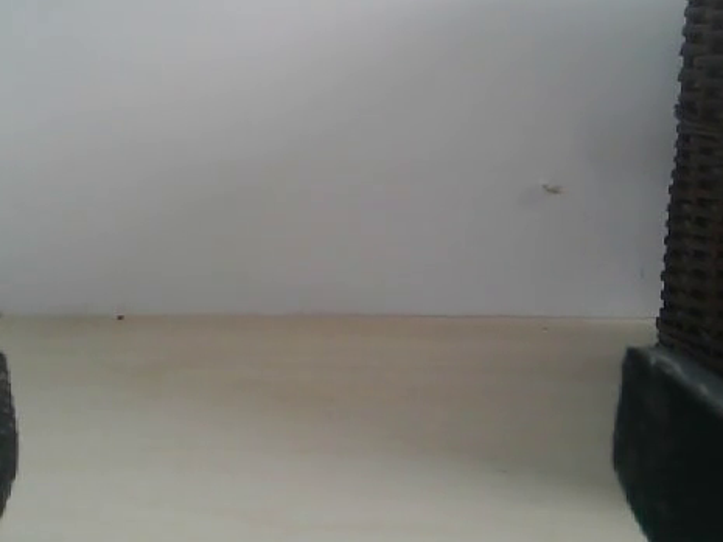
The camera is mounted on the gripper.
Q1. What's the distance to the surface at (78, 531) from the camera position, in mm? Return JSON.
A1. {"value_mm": 444}

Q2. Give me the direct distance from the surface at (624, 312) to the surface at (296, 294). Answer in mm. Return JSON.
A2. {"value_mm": 295}

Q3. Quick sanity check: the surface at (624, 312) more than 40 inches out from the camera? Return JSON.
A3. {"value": false}

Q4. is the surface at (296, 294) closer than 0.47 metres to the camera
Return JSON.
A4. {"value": false}

